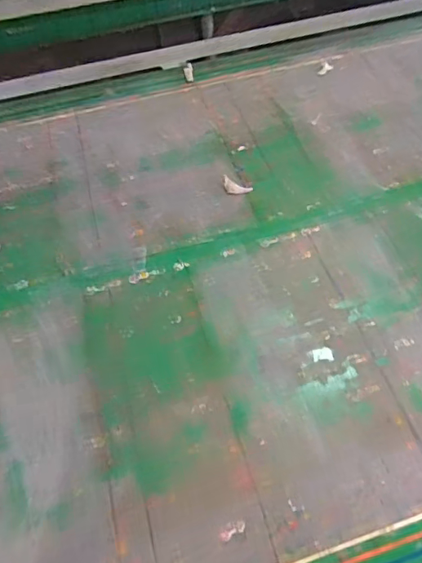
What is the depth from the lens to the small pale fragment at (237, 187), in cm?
90.1
